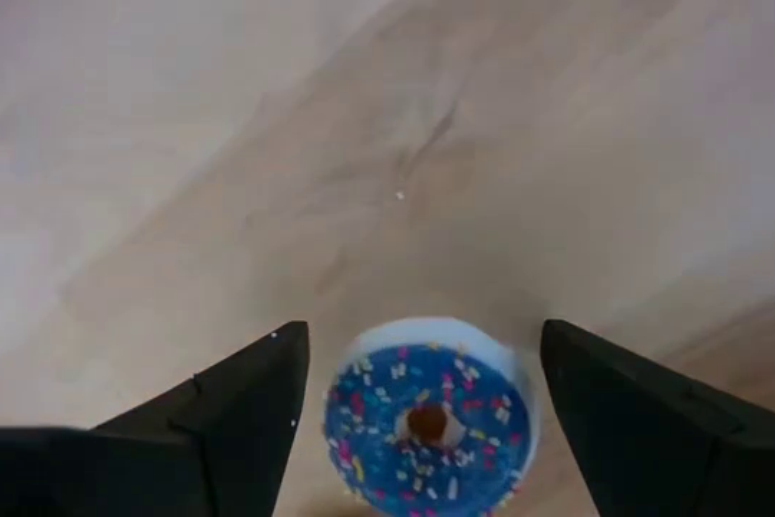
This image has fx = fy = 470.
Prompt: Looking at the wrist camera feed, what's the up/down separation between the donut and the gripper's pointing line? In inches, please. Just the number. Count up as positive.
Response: -0.3

